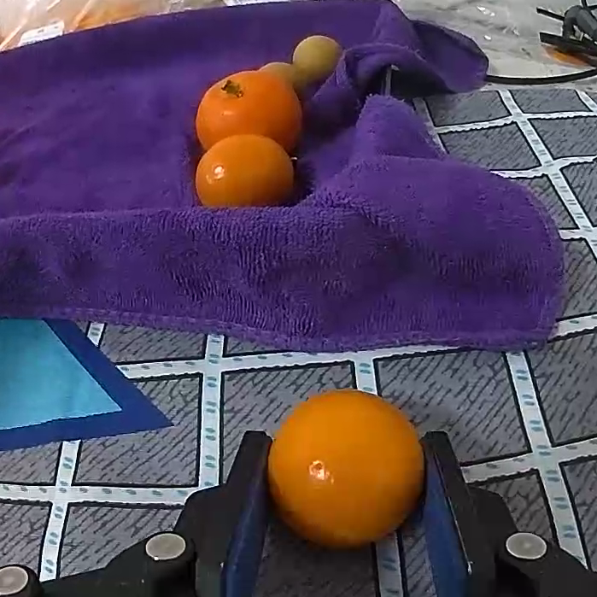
would the smooth orange at column 346, row 462 be more than 1.7 centimetres across
=> Yes
In three-dimensional space, how far apart are the smooth orange at column 346, row 462 and the purple towel at column 399, row 246? Roughly is fine.
=> Approximately 6 centimetres
What's the range from the camera to the smooth orange at column 346, row 462? Roughly is fine.
=> Approximately 10 centimetres
